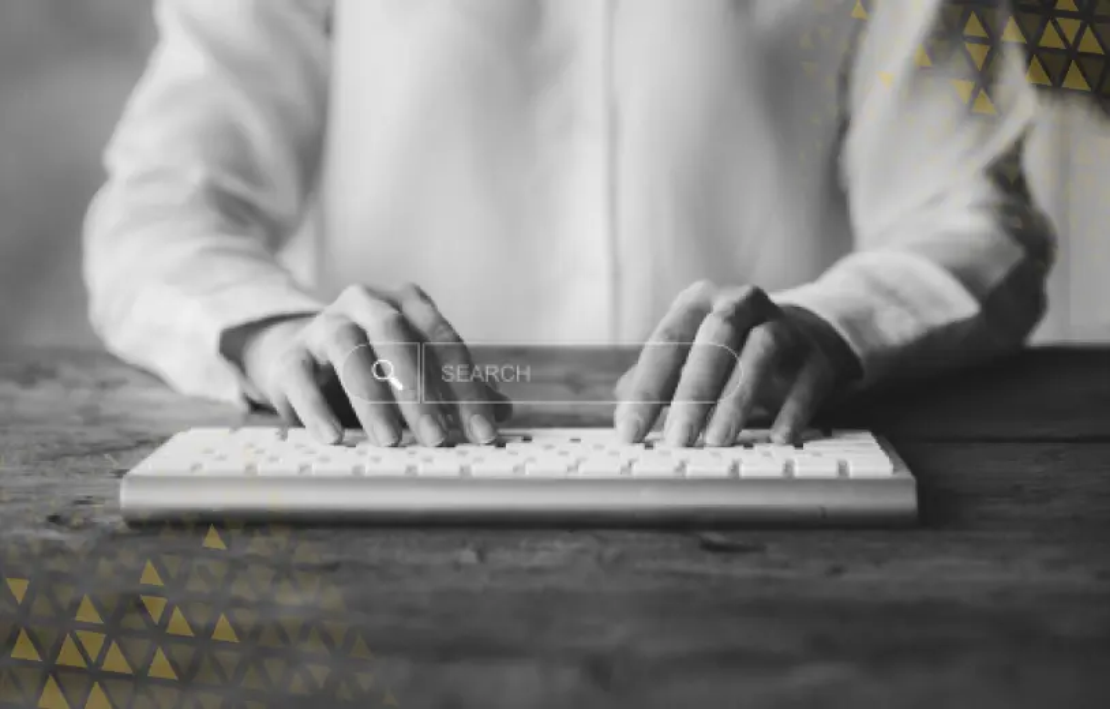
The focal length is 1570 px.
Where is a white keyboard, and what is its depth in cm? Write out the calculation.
Location: (518, 477)
Edge pixels: (126, 477), (911, 483)
Apparent size = √((911 - 126)² + (483 - 477)²) = 785 px
Actual size ≈ 27.8 cm
Distance = focal length × actual size / apparent size = 1570 × 27.8 / 785 = 55.6 cm
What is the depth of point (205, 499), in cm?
55.4
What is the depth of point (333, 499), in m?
0.551
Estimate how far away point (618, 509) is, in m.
0.543
